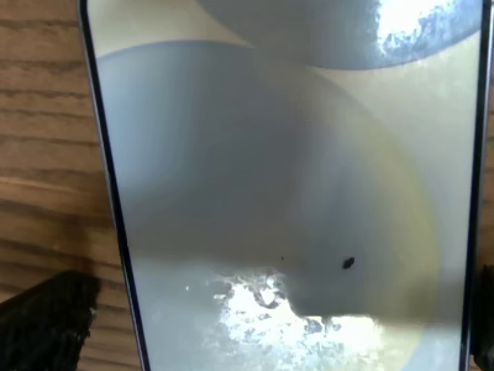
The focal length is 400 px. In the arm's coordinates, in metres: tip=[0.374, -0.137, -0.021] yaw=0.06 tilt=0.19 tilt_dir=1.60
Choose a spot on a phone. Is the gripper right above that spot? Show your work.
Phone: pixel (289, 55)
Going straight down, the gripper lands at: (282, 295)
Offset right in the image ≈ 0.001 m
Offset up in the image ≈ 0.055 m
Image right, in the arm's axes = (cos(yaw), sin(yaw)) = (cos(0.06), sin(0.06)) = (0.998, 0.060)
Image up, in the arm's axes = (-sin(yaw), cos(yaw)) = (-0.060, 0.998)
Move = offset right × image right + offset up × image up = 0.001 × (0.998, 0.060) + 0.055 × (-0.060, 0.998) = (-0.002, 0.055) m
Goal = tip + move = (0.374, -0.137) + (-0.002, 0.055) = (0.372, -0.082) m
Distance to move = √((-0.002)² + 0.055²) = 0.055 m
Lined up (within 0.02 m)? 0.055 ≥ 0.02, so no
